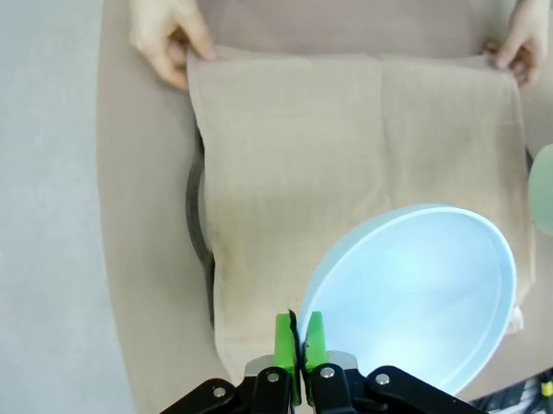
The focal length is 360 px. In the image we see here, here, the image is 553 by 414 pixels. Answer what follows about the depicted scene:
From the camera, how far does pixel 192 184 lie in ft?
1.18

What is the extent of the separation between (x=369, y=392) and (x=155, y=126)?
1.079ft

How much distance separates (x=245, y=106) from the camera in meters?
0.36

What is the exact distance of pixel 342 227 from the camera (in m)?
0.38

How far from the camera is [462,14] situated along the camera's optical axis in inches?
16.97

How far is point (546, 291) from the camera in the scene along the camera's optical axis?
477mm

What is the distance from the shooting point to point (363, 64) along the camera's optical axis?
1.249ft

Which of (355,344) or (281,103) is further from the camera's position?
(281,103)

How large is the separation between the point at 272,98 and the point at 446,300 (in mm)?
274

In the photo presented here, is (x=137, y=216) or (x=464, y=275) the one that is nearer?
(x=464, y=275)

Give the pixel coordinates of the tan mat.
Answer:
[360, 161]

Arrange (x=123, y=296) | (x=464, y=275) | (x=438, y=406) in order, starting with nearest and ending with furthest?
(x=438, y=406) < (x=464, y=275) < (x=123, y=296)

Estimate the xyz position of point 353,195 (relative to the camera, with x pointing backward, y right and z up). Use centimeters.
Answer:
(-38.2, 8.3, 1.2)

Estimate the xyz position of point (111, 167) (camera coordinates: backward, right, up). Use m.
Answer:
(-0.341, -0.169, 0.041)

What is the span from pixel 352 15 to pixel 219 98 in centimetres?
20.2

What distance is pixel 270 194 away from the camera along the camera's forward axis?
14.53 inches

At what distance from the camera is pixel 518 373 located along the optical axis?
1.534 feet

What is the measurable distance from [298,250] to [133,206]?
178mm
